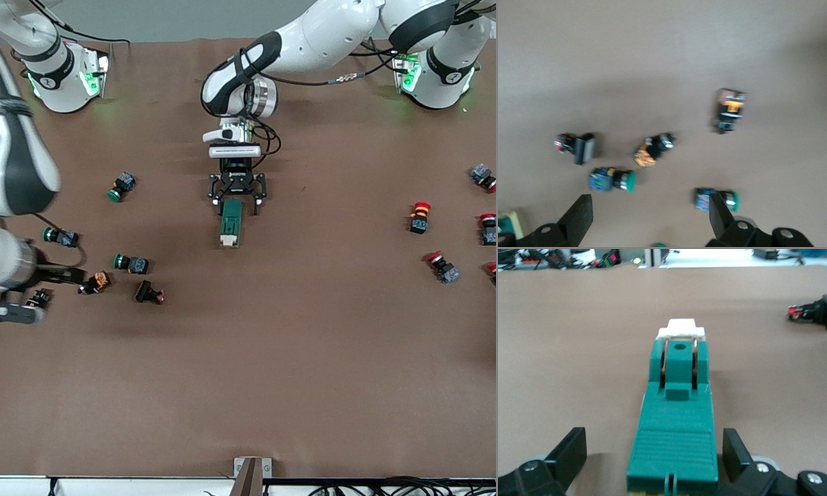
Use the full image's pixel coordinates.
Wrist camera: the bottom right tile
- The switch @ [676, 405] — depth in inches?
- From where the picture was taken, the switch @ [676, 405] is about 5.6 inches away.
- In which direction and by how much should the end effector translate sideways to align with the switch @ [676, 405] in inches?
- The TCP must translate sideways to align with the switch @ [676, 405], by 0.6 inches right.
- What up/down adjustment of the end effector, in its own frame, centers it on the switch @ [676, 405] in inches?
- To bring the jaws onto the switch @ [676, 405] vertically in the wrist view, the gripper should travel 1.3 inches up.
